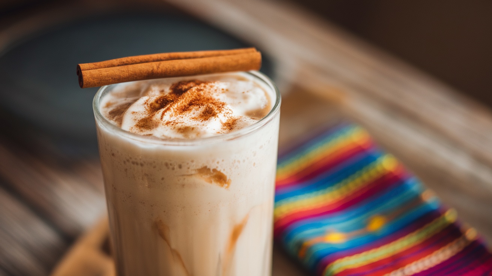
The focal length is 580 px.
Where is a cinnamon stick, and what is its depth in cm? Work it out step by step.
Pixel: (167, 65)
Endpoints: (78, 74), (260, 56)
Size in pixels = sqrt((260 - 78)^2 + (74 - 56)^2) = 183 px
Actual size ≈ 8.4 cm
Depth = focal length * actual size / size in pixels = 580 * 8.4 / 183 = 26.6 cm
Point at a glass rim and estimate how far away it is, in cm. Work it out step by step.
Pixel: (194, 140)
Endpoints: (97, 122), (278, 112)
Size in pixels = sqrt((278 - 97)^2 + (122 - 112)^2) = 181 px
Actual size ≈ 7.3 cm
Depth = focal length * actual size / size in pixels = 580 * 7.3 / 181 = 23.4 cm
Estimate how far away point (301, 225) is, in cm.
32.9
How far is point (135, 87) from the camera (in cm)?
26.8
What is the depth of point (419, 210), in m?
0.333
